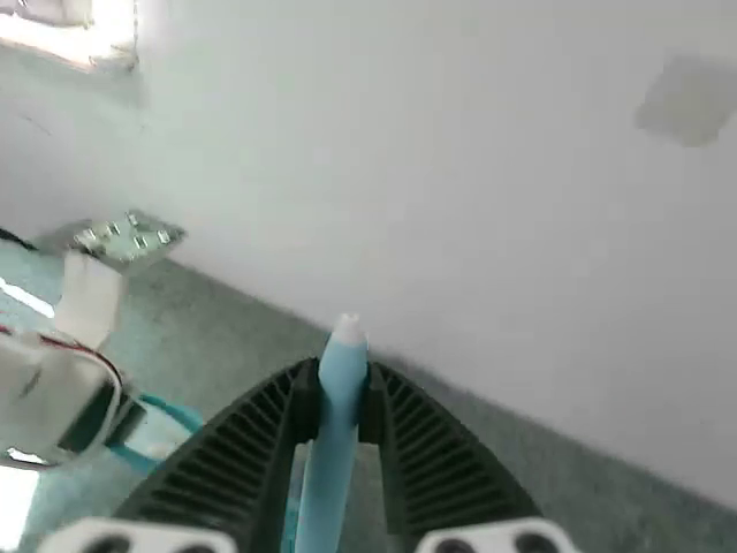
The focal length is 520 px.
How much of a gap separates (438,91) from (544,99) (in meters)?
0.091

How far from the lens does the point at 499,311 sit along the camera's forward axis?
526 mm

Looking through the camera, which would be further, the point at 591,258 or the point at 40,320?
the point at 40,320

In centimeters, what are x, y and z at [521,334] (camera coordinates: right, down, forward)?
(14.3, 5.8, 52.7)

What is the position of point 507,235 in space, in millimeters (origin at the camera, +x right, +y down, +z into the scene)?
(119, -39, 487)

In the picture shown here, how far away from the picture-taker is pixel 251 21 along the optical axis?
0.506 m

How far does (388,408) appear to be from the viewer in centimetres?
11.1

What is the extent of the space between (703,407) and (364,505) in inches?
12.71

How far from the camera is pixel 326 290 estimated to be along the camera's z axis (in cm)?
61.1

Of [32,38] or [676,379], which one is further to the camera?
[32,38]

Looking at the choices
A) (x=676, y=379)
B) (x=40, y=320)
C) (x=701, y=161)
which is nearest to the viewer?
(x=701, y=161)

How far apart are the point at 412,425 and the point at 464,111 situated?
0.394m

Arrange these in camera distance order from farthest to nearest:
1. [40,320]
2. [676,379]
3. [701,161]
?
[40,320]
[676,379]
[701,161]

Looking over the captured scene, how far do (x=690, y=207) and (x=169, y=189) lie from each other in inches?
22.08

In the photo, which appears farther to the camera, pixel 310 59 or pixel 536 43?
pixel 310 59

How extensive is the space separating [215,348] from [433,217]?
0.947 feet

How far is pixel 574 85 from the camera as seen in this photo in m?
0.406

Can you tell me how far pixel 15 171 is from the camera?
775 millimetres

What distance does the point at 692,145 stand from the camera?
0.388 m

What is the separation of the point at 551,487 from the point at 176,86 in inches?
22.49

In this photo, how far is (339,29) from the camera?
0.471 metres

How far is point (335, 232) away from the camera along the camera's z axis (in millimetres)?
569

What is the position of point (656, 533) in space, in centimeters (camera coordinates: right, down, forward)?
(25.0, 23.2, 47.0)
